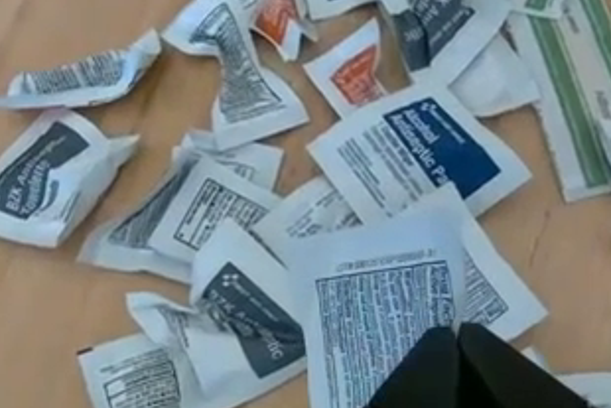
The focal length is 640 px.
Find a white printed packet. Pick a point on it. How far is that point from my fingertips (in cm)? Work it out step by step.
Where the fingertips would meet: pixel (453, 350), depth ≈ 10.9 cm
White printed packet: pixel (91, 81), depth ≈ 22.2 cm
Ahead = object depth - fingertip depth = 22.2 - 10.9 = 11.3 cm
Right of the fingertips ≈ -11.5 cm
Down from the fingertips ≈ -7.4 cm
Straight-line distance = sqrt(ahead^2 + right^2 + down^2) = sqrt(11.3^2 + (-11.5)^2 + (-7.4)^2) = 17.7 cm
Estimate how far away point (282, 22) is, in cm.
22.5
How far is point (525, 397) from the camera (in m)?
0.076
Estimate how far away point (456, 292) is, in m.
0.181
